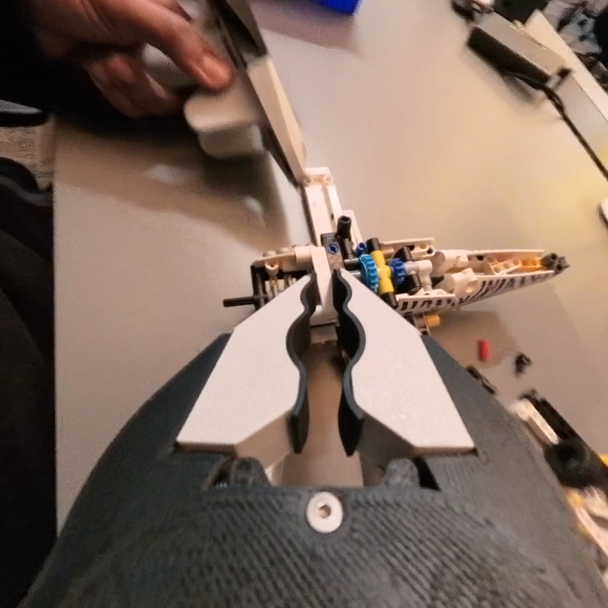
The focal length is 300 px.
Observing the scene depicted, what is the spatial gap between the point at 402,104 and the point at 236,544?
389mm

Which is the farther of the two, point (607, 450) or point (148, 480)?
point (607, 450)

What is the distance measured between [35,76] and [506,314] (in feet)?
1.188

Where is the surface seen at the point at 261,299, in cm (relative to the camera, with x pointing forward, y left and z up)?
(15.9, 2.1, 0.3)

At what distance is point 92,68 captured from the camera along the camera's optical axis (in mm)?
187

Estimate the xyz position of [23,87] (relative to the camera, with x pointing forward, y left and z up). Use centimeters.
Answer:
(20.0, 17.1, 13.4)

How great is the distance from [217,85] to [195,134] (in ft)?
0.223

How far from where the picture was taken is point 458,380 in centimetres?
7.6

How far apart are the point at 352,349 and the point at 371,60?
0.381m

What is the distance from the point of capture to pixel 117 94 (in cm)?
19.7

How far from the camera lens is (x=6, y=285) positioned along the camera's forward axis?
0.172m

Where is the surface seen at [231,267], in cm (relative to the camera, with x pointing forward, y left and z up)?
(20.1, 4.6, 2.4)

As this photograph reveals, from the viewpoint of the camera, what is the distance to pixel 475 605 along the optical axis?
0.129ft

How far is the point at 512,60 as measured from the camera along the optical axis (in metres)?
0.391

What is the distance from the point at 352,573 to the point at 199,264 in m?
0.182

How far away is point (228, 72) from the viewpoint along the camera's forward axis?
0.177 m

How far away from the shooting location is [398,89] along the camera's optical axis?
329 mm

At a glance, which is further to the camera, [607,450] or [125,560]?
[607,450]

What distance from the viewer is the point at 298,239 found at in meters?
0.222

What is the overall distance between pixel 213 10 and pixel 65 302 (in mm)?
182
